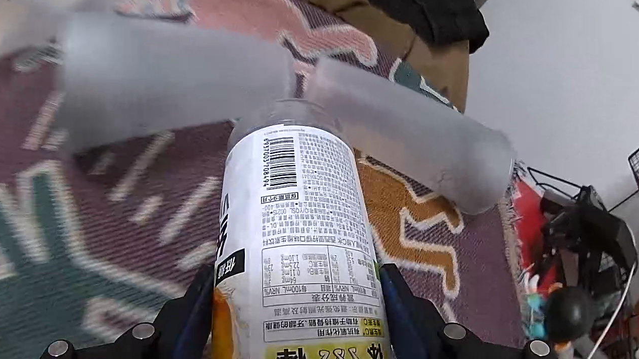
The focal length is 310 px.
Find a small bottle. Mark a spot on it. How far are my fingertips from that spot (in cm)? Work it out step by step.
Where the fingertips would meet: pixel (298, 275), depth ≈ 12.9 cm
Small bottle: pixel (301, 352), depth ≈ 7.3 cm
Ahead = object depth - fingertip depth = 7.3 - 12.9 = -5.6 cm
Right of the fingertips ≈ 0.0 cm
Down from the fingertips ≈ 0.6 cm
Distance = sqrt(ahead^2 + right^2 + down^2) = sqrt((-5.6)^2 + 0.0^2 + 0.6^2) = 5.6 cm
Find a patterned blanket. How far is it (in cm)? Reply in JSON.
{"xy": [100, 234], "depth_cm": 14.2}
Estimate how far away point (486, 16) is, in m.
1.095
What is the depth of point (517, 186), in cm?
38.5
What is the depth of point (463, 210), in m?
0.263
